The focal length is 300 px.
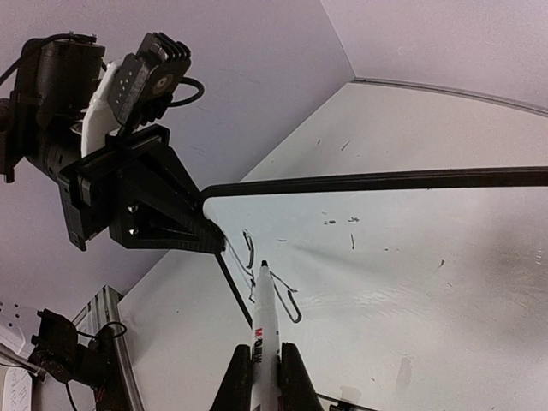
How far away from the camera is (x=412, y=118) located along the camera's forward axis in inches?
17.59

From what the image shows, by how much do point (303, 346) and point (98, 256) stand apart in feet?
1.584

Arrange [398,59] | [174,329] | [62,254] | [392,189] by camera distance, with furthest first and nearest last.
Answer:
[398,59], [62,254], [174,329], [392,189]

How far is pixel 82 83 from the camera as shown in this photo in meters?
0.189

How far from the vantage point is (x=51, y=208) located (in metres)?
0.441

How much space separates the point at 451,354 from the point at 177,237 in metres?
0.191

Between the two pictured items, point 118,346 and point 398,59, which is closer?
point 118,346

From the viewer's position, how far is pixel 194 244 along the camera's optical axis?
19.4 cm

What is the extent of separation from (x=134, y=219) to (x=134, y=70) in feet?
0.325

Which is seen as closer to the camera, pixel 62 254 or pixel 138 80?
pixel 138 80

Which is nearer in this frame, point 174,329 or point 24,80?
point 24,80

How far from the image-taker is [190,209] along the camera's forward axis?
18.4 centimetres

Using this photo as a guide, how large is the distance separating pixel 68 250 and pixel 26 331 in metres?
0.223

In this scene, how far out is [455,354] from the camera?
12.9cm

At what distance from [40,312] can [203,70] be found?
1.598 ft

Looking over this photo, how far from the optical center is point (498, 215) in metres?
0.087

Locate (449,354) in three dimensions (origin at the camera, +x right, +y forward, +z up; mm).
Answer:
(103, 131, -84)

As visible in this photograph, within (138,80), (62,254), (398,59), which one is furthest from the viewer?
(398,59)

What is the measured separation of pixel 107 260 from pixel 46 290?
16.1 cm

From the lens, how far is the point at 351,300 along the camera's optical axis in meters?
0.153

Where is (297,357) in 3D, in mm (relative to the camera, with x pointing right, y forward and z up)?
(10, 86, -48)

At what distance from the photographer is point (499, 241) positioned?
0.300 ft

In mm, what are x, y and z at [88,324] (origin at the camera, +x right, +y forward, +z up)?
(-379, 512, -251)
